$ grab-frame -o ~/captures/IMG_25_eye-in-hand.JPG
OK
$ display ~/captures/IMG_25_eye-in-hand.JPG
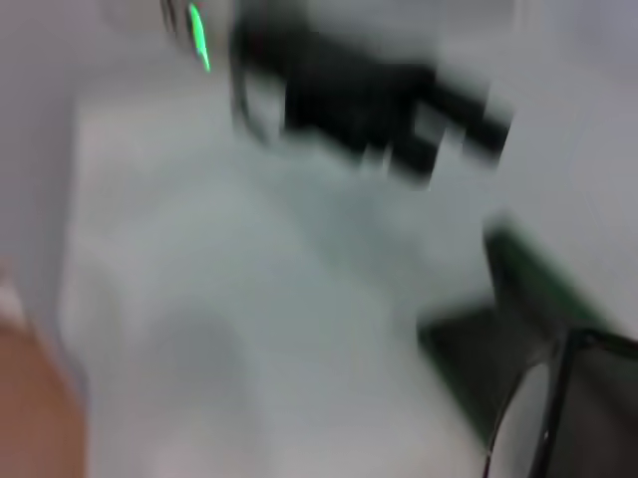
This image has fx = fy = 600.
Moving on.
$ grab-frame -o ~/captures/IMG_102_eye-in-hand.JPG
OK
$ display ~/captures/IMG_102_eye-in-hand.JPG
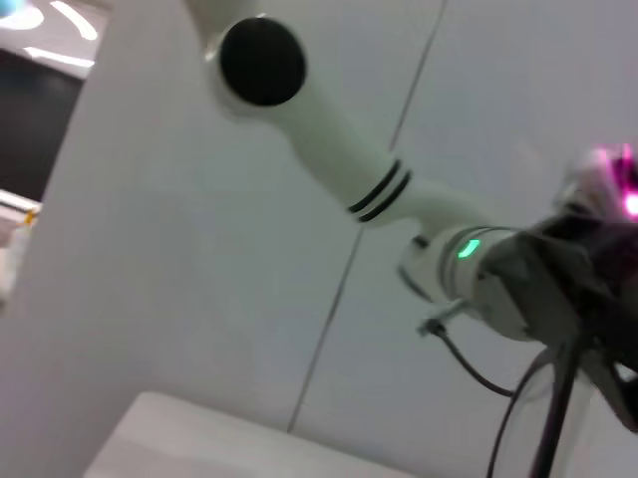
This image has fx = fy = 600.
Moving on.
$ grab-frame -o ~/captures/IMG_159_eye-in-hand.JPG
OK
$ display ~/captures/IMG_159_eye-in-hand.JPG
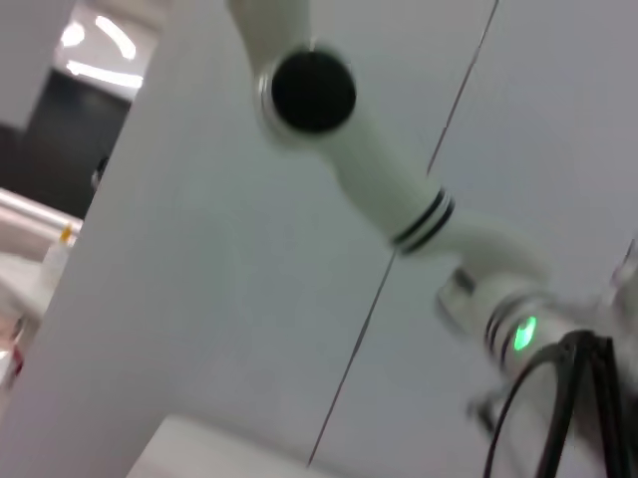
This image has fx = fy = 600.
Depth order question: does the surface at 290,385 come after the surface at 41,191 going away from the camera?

No.

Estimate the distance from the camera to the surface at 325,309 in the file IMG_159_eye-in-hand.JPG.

It's 29.0 inches away.

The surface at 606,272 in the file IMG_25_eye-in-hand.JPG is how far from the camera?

Maybe 16.7 inches.

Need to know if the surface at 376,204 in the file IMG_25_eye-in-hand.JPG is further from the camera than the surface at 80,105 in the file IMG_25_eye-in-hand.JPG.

No.

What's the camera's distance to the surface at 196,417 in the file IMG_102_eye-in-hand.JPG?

The camera is 26.5 inches from the surface at 196,417 in the file IMG_102_eye-in-hand.JPG.

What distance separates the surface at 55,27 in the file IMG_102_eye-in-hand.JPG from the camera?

The camera is 113.9 inches from the surface at 55,27 in the file IMG_102_eye-in-hand.JPG.

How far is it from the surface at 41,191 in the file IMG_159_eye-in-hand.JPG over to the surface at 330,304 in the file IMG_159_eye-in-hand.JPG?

Somewhere around 107.4 inches.

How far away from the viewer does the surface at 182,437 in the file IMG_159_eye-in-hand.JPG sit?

About 26.1 inches.

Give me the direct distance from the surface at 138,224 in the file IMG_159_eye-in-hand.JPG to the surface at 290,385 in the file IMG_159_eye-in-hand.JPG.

Straight line: 10.4 inches.

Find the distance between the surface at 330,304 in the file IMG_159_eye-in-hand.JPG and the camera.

Its depth is about 29.0 inches.

